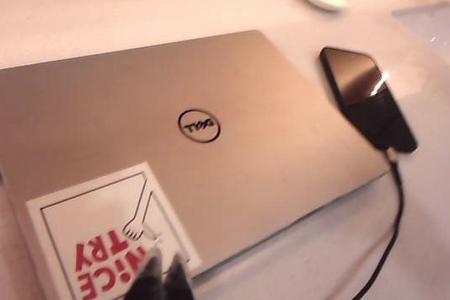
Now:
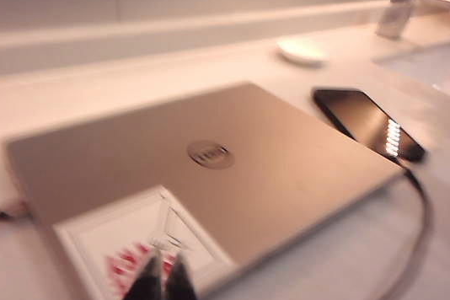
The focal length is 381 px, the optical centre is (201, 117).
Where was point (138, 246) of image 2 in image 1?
[111, 234]
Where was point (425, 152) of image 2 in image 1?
[416, 143]
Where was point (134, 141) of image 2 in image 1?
[120, 96]
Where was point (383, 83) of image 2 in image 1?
[396, 45]
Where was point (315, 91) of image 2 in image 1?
[324, 48]
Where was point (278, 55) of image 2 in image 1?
out of view
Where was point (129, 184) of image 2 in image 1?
[108, 154]
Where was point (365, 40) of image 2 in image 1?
out of view
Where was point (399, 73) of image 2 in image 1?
[416, 35]
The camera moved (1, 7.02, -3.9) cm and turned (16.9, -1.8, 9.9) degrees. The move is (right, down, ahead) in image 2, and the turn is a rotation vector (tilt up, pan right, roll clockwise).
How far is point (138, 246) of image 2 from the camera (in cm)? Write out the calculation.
Match in image 1: (111, 234)
Lens distortion: small
Corrected for the turn = (111, 234) rotated by (-16.9, 1.8, -9.9) degrees = (146, 388)
Shift in y = 388 - 246 = 142 px
Pixels from centre = 388 - 117 = 271 px
Depth = (focal length * move down - pixels from centre * move ahead) / shift = (381 * 7.02 - 271 * (-3.9)) / 142 = (2674.62 - (-1056.9)) / 142 = 3731.52 / 142 = 26.3 cm
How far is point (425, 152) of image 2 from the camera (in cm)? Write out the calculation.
Match in image 1: (416, 143)
Lens distortion: small
Corrected for the turn = (416, 143) rotated by (-16.9, 1.8, -9.9) degrees = (455, 220)
Shift in y = 220 - 152 = 68 px
Pixels from centre = 220 - 117 = 103 px
Depth = (focal length * move down - pixels from centre * move ahead) / shift = (381 * 7.02 - 103 * (-3.9)) / 68 = (2674.62 - (-401.7)) / 68 = 3076.32 / 68 = 45.2 cm
